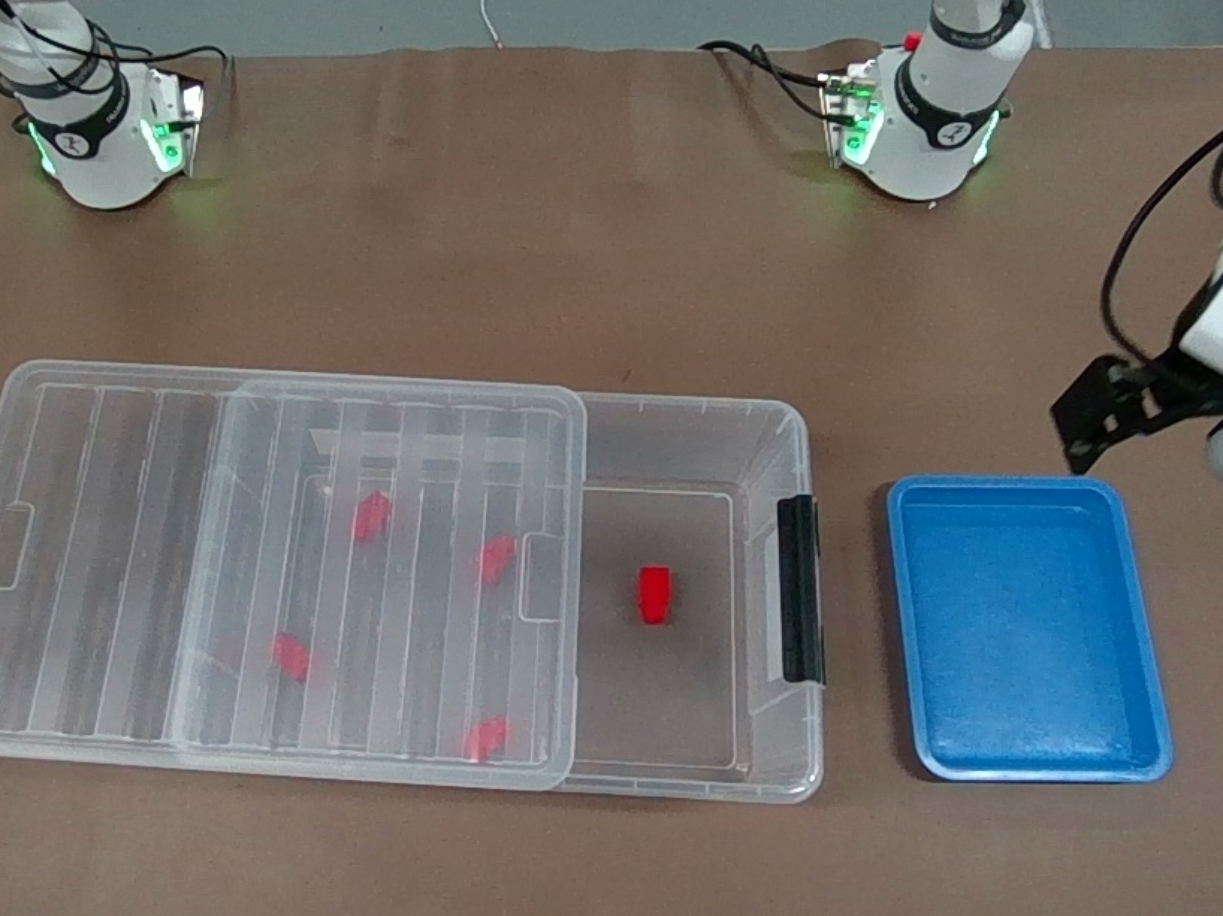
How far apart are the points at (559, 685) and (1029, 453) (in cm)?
66.7
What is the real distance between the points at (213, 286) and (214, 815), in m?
0.65
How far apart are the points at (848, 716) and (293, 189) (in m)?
0.95
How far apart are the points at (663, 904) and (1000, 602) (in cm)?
49.9
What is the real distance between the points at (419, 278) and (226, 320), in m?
0.25
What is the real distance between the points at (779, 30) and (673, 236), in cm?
151.9
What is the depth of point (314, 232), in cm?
128.6
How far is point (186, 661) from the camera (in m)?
0.90
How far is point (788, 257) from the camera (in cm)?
126.2
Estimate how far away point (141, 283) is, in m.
1.27
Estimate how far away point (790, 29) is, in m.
2.46
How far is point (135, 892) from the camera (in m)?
1.00
